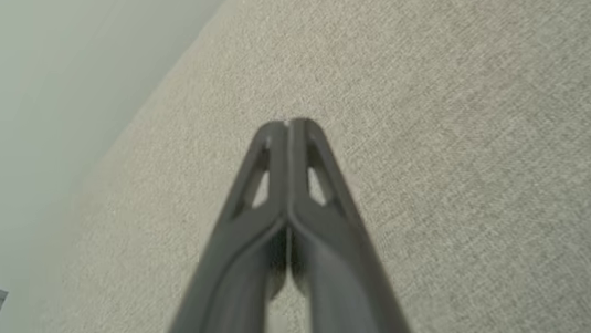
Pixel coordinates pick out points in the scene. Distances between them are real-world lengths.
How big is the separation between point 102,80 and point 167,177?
53.9 centimetres

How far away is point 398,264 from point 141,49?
709 mm

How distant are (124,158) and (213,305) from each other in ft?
1.46

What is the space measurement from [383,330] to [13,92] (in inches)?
35.76

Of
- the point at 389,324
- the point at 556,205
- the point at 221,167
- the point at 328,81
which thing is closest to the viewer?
the point at 389,324

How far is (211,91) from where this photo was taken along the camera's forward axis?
1.241 ft

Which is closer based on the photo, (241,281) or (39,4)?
(241,281)

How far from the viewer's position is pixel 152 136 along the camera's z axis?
1.455 feet

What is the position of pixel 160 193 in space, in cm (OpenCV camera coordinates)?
(-9.3, 1.8, 37.8)

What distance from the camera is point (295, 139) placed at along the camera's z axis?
97mm

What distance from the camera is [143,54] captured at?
0.83m

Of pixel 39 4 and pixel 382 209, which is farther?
pixel 39 4

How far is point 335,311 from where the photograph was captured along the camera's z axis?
0.07 meters

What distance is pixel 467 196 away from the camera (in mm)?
189

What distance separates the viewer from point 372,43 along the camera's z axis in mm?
251

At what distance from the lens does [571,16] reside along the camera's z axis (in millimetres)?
180

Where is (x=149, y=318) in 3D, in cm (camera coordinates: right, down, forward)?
(-8.4, 8.7, 32.4)

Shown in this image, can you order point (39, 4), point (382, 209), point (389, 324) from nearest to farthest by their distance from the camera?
point (389, 324) → point (382, 209) → point (39, 4)

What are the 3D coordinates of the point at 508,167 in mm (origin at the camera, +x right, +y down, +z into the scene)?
(69, 0, 181)

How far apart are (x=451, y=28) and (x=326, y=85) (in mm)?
70

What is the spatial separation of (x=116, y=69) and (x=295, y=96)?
63.1 centimetres

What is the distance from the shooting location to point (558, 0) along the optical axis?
7.30 inches
